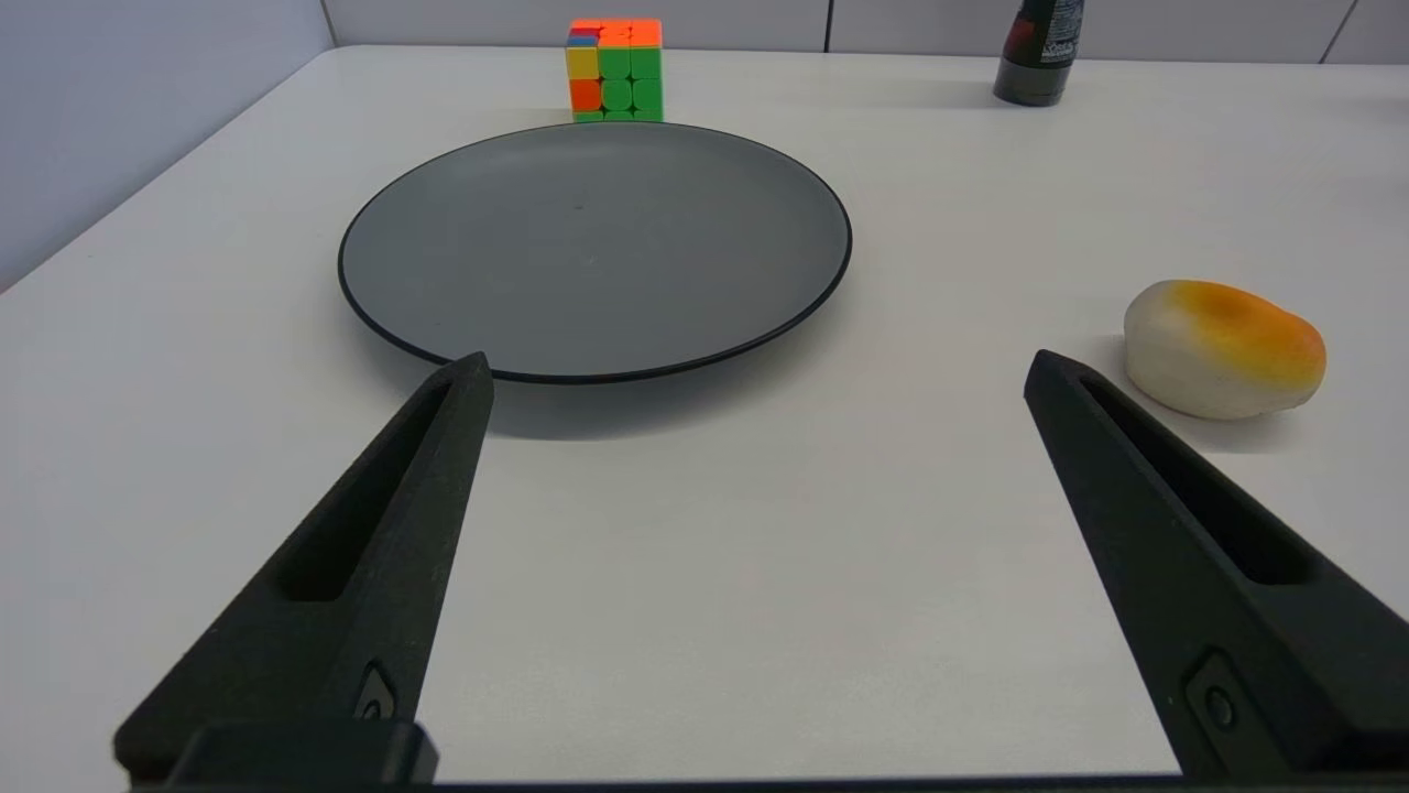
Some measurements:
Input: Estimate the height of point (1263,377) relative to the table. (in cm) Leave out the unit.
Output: 2.4
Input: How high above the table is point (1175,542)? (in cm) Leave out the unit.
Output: 11.2
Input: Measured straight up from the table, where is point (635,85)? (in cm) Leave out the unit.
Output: 3.5
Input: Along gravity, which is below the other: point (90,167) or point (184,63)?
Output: point (90,167)
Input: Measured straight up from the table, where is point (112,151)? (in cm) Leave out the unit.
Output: 1.9
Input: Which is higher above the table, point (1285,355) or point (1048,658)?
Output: point (1285,355)
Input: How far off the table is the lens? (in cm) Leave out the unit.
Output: 17.9
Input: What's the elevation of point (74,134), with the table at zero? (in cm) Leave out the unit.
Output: 3.4
